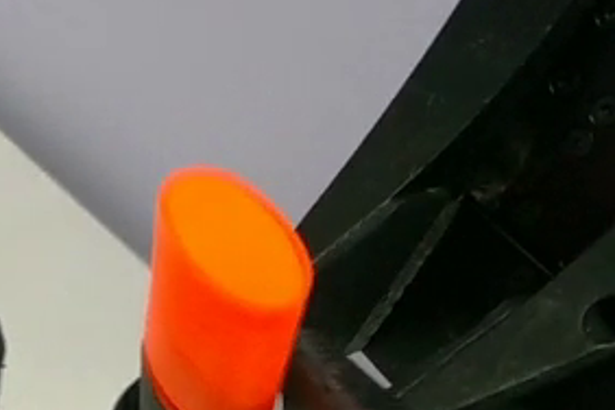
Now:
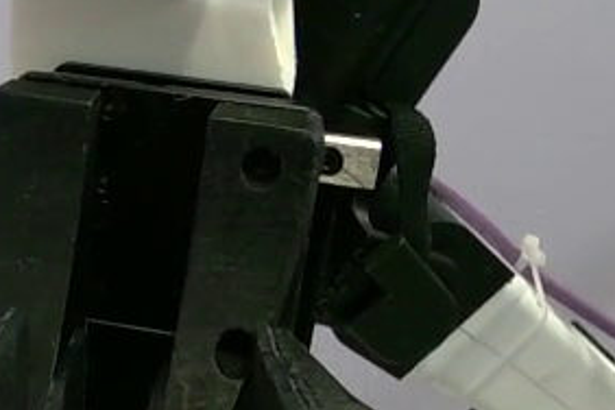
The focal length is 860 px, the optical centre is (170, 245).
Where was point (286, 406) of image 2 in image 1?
on the gripper
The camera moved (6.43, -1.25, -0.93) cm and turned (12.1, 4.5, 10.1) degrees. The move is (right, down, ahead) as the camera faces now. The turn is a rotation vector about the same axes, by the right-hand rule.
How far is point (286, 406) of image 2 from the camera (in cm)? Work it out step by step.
In image 1: it moves with the camera, so can't triangulate
Estimated depth ≈ 10.6 cm
